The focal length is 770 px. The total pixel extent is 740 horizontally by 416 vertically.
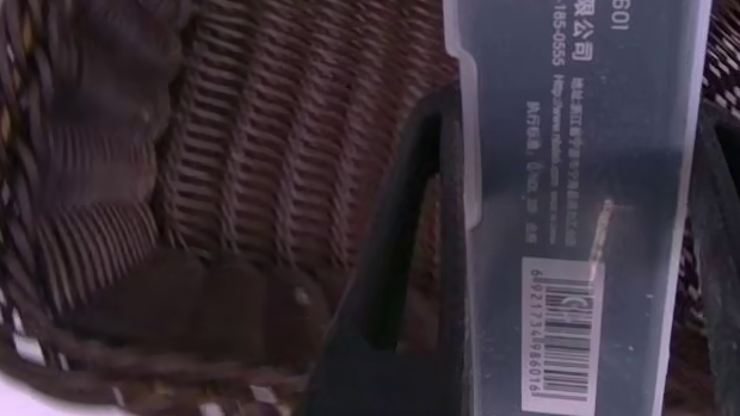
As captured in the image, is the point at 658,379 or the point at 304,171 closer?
the point at 658,379

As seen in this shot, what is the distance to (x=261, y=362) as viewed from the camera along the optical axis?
8.72 inches

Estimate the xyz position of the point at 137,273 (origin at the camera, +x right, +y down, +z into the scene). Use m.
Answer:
(-0.070, 0.020, 0.259)

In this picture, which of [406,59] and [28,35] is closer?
[28,35]

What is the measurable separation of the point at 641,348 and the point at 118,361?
128mm

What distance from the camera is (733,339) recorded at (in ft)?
0.331

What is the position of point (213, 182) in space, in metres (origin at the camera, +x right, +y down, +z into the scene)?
(-0.056, -0.010, 0.301)

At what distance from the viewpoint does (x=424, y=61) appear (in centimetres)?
32.7

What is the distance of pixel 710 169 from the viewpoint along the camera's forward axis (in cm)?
11.9

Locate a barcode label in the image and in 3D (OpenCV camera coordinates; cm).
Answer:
(562, 339), at (4.0, 2.7, 15.8)

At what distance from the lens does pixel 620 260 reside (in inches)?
5.68

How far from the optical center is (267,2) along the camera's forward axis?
314mm

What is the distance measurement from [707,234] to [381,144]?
20.9cm

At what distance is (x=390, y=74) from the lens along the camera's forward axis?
0.323 m

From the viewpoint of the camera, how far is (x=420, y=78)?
0.326 metres

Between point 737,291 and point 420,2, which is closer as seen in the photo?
point 737,291
